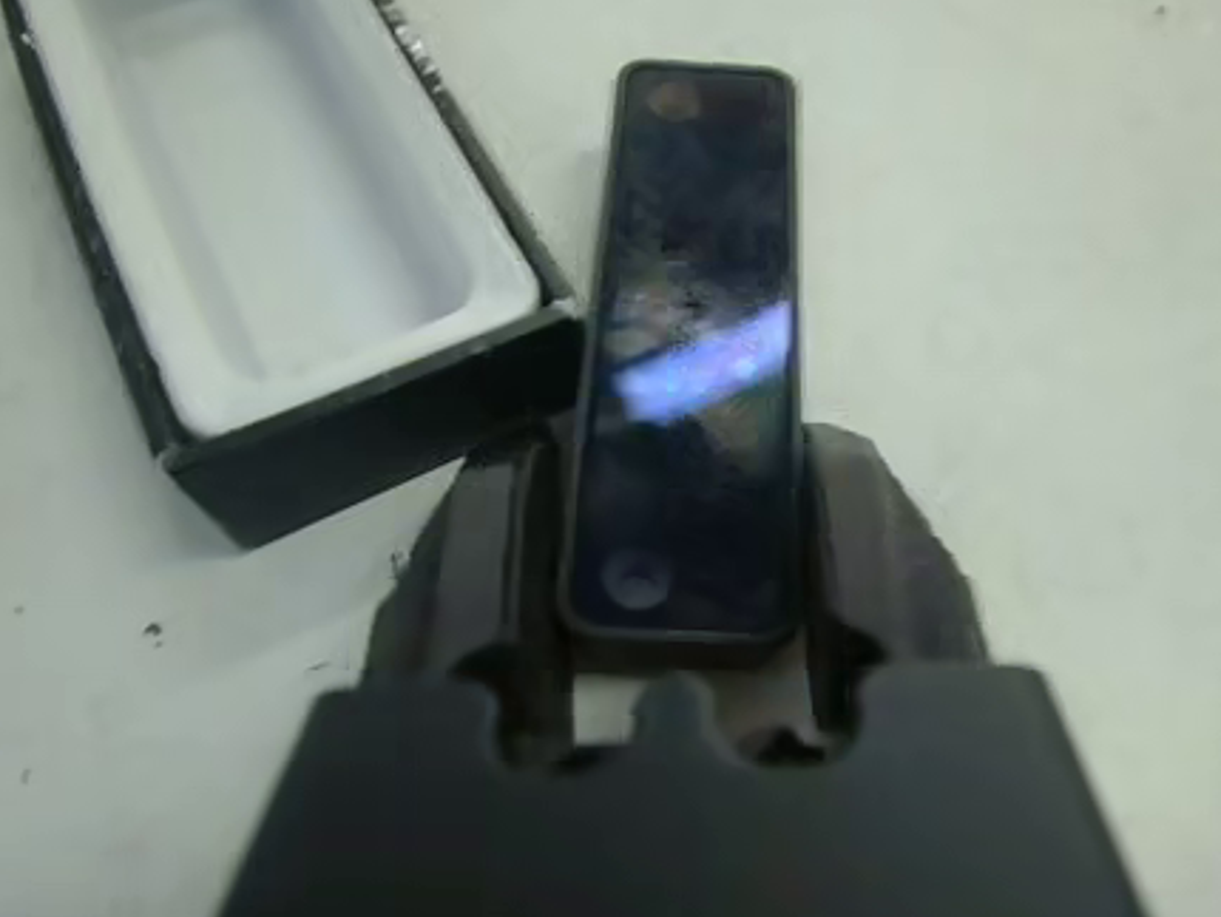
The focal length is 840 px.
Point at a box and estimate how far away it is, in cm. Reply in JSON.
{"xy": [336, 308], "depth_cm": 11.9}
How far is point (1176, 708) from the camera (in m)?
0.108
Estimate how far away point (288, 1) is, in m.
0.132
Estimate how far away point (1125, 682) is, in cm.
10.8
